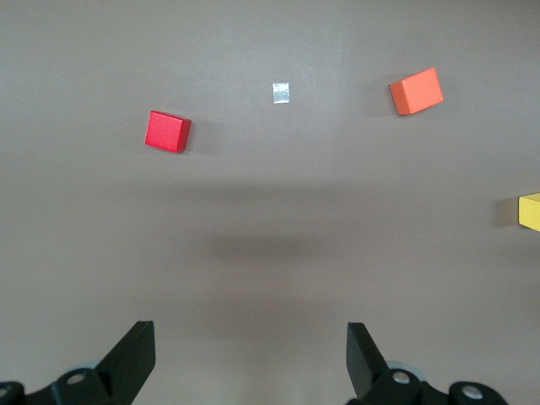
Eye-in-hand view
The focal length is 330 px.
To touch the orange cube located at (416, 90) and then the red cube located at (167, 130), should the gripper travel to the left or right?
Left

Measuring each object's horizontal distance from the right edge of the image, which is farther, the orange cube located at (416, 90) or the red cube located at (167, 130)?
The red cube

